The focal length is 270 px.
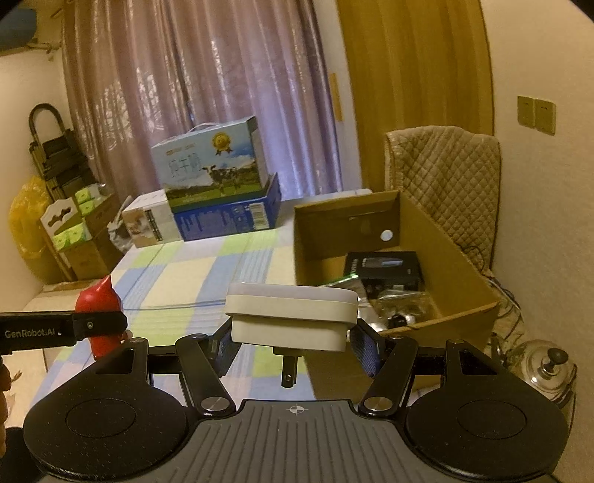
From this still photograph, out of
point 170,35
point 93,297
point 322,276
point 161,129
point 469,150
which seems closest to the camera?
point 93,297

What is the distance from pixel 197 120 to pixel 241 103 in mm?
281

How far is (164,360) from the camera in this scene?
8.3 cm

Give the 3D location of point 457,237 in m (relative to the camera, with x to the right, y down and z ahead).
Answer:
(0.545, -0.066, 0.821)

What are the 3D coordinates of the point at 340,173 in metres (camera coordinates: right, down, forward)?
(0.269, -0.501, 1.599)

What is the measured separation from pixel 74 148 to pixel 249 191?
6.155 ft

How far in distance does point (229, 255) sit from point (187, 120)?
1227 millimetres

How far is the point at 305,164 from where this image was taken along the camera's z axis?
1.583 m

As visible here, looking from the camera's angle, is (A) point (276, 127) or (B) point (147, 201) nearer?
(B) point (147, 201)

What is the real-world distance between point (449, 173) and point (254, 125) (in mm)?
587

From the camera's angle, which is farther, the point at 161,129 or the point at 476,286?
the point at 161,129

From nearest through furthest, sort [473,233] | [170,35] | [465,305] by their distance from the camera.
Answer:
[465,305]
[473,233]
[170,35]

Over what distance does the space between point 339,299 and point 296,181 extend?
1.614 metres

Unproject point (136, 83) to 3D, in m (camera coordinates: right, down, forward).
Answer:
(-1.010, -1.100, 1.294)

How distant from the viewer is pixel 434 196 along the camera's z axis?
2.502 feet

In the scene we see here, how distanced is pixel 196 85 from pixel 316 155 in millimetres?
845

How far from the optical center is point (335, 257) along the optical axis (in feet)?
1.847

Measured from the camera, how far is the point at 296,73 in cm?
127.7

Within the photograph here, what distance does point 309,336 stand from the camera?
0.351 ft

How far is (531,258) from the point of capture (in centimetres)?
61.2

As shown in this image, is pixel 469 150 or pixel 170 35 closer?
pixel 469 150

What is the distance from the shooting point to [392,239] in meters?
0.544

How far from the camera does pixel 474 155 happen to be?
69.3cm
